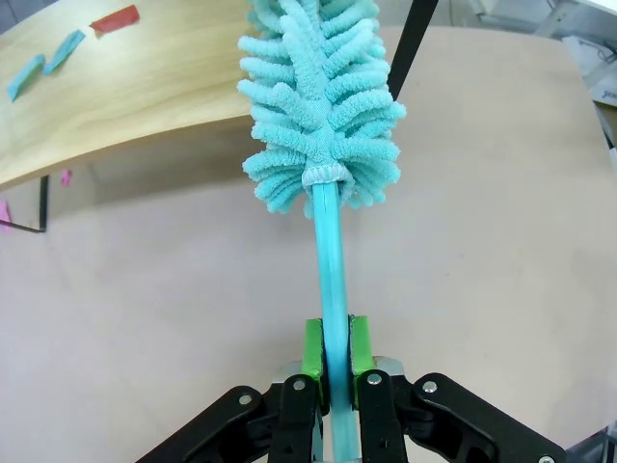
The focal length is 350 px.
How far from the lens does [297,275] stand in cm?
35.1

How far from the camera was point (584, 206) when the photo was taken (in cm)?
36.5

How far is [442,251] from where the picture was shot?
356 mm

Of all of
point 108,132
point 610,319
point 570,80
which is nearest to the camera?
point 108,132

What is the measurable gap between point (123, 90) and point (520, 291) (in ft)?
1.415

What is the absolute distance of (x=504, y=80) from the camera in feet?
1.273

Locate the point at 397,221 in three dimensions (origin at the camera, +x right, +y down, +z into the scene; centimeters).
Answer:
(8.9, -1.7, 36.0)

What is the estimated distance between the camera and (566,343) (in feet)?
1.119

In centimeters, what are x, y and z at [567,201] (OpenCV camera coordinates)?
(32.9, -4.7, 36.6)

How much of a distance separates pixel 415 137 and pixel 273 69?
28.6 cm

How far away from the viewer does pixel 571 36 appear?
1255 mm

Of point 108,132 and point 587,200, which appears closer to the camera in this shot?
point 108,132

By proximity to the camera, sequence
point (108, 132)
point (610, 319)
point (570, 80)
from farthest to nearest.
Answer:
point (570, 80) > point (610, 319) > point (108, 132)

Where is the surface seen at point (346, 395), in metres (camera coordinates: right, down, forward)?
(0.013, 0.060, 0.123)

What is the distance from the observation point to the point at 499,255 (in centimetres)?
35.6

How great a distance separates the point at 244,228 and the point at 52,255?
255 millimetres

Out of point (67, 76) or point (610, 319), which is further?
point (610, 319)

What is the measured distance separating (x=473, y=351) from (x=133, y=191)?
0.421m

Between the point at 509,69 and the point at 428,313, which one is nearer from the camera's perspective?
the point at 428,313

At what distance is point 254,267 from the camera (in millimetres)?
352

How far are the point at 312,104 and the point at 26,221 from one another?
45.0 cm

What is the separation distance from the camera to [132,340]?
33.9 cm

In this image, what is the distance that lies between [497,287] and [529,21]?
5.748 ft
